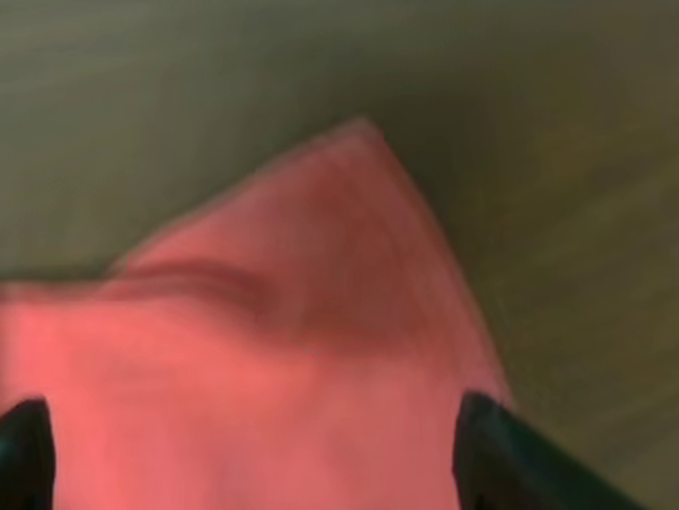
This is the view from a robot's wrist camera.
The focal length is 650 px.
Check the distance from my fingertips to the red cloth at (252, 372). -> ~10.8 centimetres
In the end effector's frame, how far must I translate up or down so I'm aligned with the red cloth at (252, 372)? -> down: 5.8 centimetres
